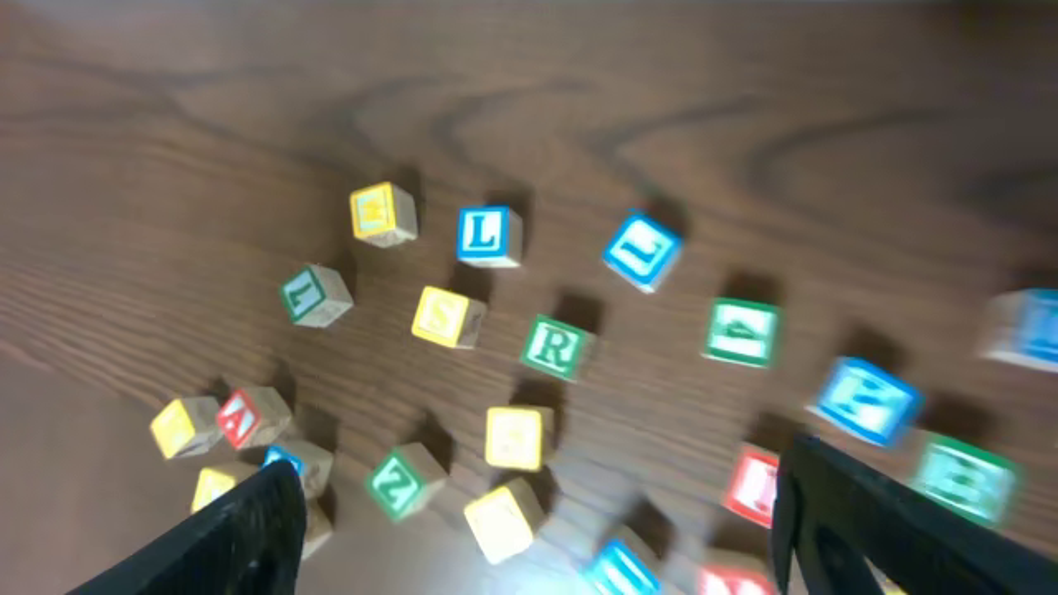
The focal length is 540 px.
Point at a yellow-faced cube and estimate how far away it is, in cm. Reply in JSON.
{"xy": [516, 423], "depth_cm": 29.0}
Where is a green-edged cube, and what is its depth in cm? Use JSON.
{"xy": [744, 324], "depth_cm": 26.1}
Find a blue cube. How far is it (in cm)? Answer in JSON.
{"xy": [640, 255], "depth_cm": 28.2}
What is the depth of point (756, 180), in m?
0.297
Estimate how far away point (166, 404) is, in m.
0.409
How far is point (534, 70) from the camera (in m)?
0.349
